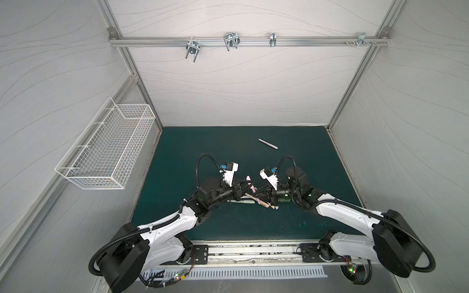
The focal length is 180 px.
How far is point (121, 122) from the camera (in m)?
0.805
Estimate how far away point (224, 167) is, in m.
0.690
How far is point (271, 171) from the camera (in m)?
0.699
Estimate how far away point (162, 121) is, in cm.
123.5
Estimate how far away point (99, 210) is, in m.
0.716
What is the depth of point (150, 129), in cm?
77.9
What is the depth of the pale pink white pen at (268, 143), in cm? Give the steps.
True size: about 14.4 cm
Opposite edges: (258, 138), (278, 148)
Size in the image = sqrt((278 - 258)^2 + (148 - 138)^2) = 22 px
Depth = focal length * true size / size in the image = 180 * 14.4 / 22 = 117.8 cm
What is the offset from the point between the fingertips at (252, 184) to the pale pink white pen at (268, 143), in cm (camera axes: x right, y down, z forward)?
13.5, -17.1, 40.3
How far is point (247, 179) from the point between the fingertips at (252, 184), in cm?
3.3
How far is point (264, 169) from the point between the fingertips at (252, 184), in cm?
8.5
